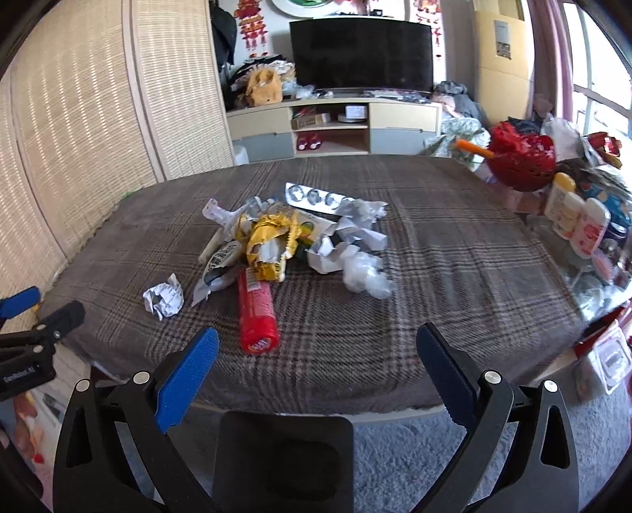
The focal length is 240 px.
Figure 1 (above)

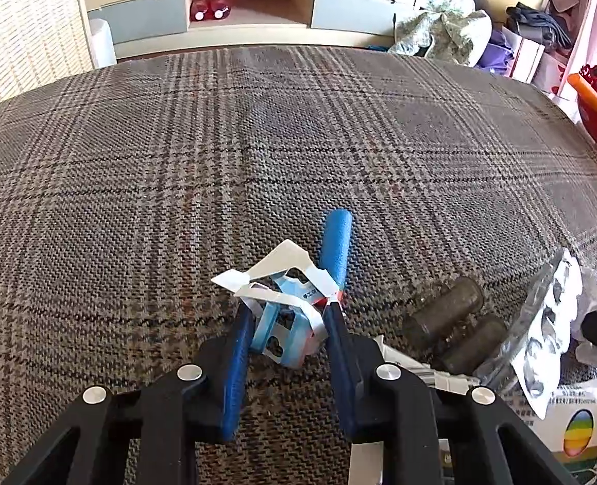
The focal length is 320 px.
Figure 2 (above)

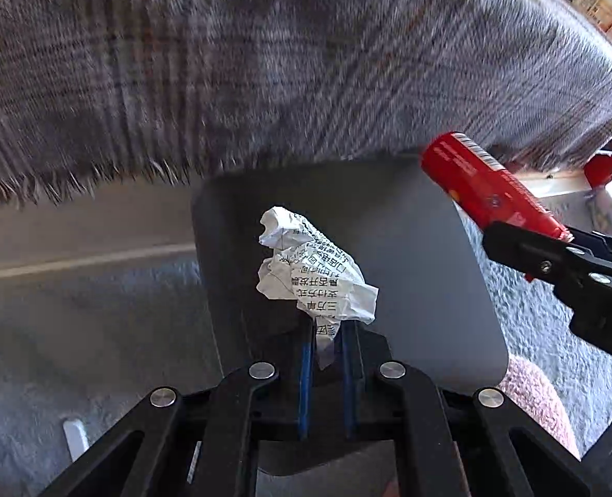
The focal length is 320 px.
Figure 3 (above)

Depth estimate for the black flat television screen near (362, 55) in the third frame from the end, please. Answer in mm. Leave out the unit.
1290
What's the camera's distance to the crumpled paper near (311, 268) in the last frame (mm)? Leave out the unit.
107
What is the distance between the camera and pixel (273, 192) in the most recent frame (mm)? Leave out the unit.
208
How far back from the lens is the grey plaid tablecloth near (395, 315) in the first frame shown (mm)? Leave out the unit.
218
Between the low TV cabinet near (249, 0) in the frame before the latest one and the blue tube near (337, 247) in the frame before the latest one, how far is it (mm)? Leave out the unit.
1546
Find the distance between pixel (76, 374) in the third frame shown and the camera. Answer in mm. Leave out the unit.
319
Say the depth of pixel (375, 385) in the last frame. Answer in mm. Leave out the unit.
76
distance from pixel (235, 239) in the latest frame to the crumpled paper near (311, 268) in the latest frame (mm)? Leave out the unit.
97
